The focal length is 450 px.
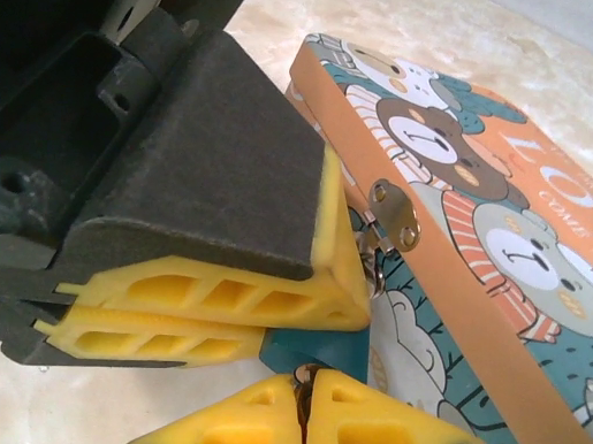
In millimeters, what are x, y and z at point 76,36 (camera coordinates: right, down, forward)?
(-35, -30, 72)

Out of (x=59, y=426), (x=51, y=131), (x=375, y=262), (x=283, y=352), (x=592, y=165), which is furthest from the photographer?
(x=592, y=165)

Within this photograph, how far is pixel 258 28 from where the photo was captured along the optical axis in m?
0.394

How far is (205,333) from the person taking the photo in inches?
3.61

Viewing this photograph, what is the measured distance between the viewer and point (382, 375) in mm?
123

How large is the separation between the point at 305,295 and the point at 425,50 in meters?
0.382

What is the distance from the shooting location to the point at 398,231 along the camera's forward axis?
0.392 ft

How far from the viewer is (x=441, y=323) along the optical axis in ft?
0.356

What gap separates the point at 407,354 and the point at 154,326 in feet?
0.217

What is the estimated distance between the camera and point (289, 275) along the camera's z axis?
0.074 metres

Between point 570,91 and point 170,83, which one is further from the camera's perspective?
point 570,91

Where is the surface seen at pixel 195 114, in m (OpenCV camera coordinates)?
(-0.016, -0.017, 0.074)

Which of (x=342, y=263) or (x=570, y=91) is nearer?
(x=342, y=263)

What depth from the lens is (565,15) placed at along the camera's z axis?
1.612ft

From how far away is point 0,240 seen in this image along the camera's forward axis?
0.174ft

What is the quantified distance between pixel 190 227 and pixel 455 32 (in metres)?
0.453

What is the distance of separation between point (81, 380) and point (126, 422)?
2.6 cm

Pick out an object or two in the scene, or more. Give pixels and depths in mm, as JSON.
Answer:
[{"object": "key", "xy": [303, 379], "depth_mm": 88}]
